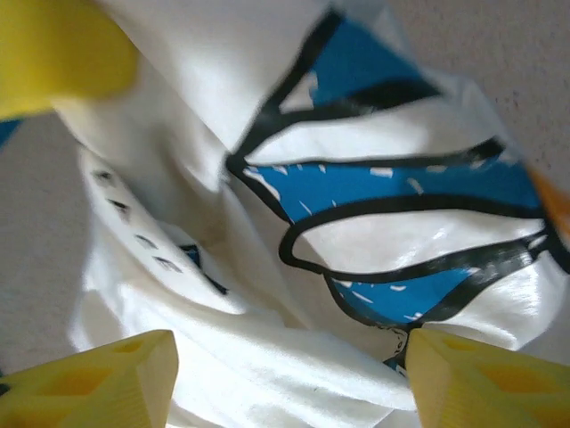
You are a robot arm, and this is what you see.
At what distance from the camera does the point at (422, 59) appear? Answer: About 13.1in
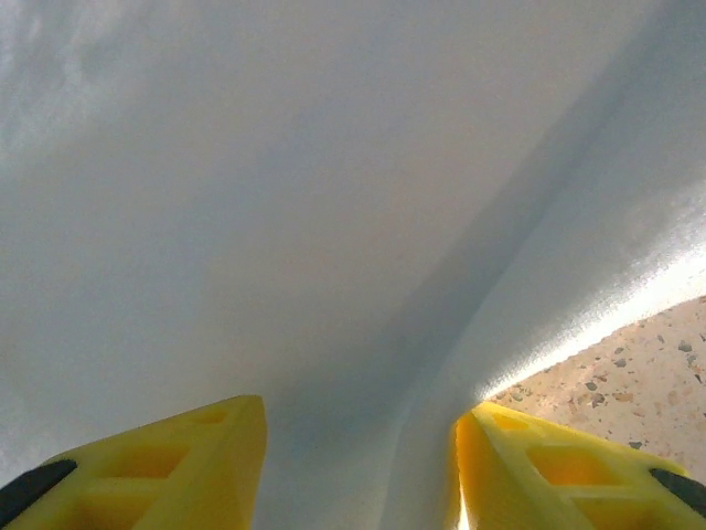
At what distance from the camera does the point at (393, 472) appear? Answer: About 4.3in
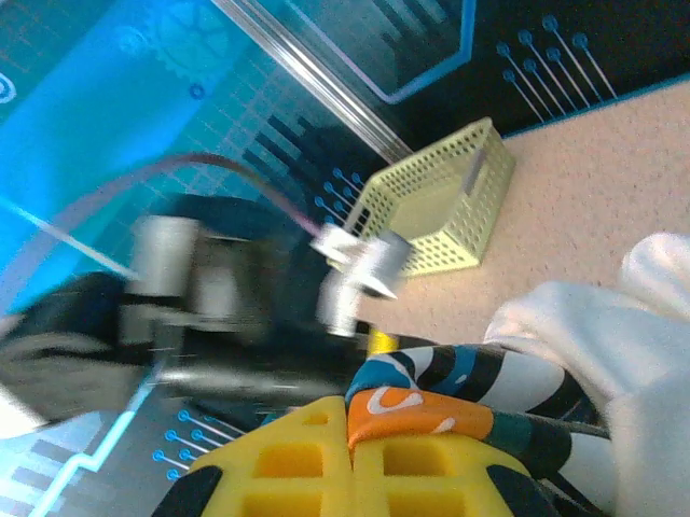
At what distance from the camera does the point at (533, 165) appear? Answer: About 23.2in
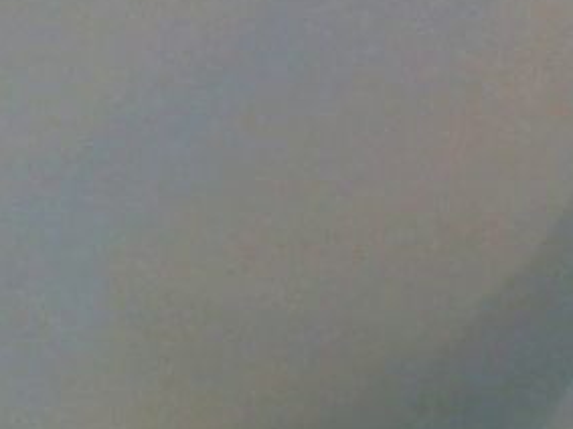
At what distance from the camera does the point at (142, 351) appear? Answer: About 4.8in
